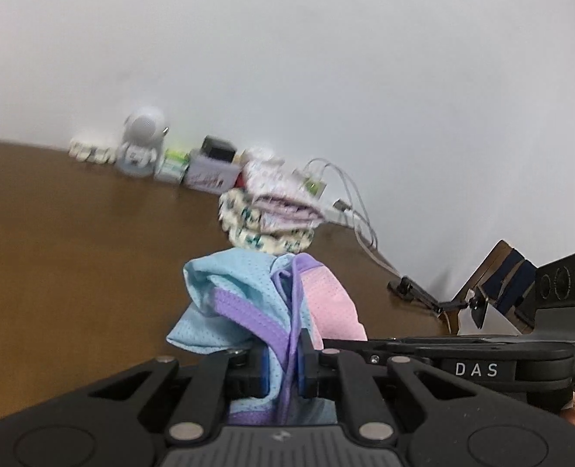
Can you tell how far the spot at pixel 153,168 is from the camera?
0.573 m from the camera.
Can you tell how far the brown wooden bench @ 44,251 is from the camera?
0.286 m from the camera.
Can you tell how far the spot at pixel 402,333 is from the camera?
0.441 m from the camera.
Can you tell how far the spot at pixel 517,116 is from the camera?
0.817 m from the camera.
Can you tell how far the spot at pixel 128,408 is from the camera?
0.060 m from the camera.
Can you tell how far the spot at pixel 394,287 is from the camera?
0.568 m from the camera.
